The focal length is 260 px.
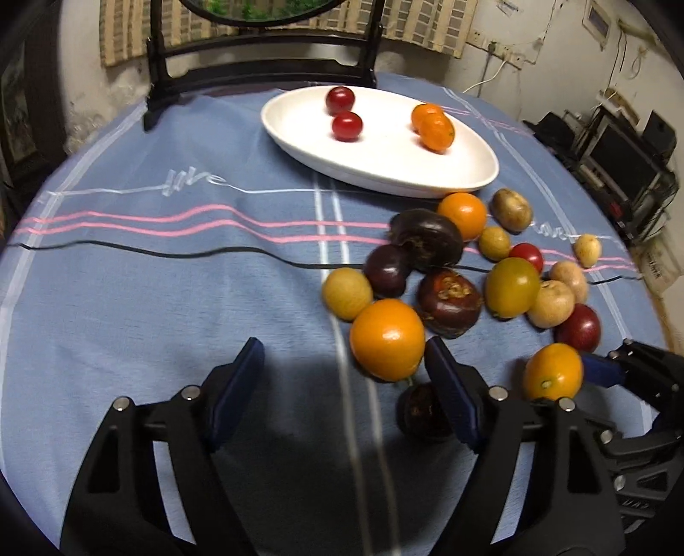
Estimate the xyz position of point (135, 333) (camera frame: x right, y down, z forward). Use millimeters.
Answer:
(-115, 35, 110)

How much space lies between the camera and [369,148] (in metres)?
0.247

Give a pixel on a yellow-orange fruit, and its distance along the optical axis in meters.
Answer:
(553, 369), 0.095 meters

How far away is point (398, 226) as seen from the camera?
0.495 ft

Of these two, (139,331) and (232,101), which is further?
(232,101)

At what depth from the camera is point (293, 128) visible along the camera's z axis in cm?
24.8

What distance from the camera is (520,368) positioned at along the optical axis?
13.4cm

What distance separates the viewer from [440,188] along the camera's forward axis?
0.172 metres

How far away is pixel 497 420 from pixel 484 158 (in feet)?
0.914

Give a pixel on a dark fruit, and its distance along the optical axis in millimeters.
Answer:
[423,412], 97 millimeters

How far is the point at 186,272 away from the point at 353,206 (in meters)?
0.126

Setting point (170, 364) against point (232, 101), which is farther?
point (232, 101)

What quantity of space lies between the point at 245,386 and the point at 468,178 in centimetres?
26.1

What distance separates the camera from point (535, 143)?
387mm

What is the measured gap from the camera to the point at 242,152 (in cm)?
22.4

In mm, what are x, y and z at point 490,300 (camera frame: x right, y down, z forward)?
(96, 19, 150)

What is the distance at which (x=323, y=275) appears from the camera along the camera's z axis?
0.157 m

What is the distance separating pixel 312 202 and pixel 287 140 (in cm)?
5.3

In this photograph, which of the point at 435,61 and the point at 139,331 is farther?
the point at 435,61

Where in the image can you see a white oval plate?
(385, 166)
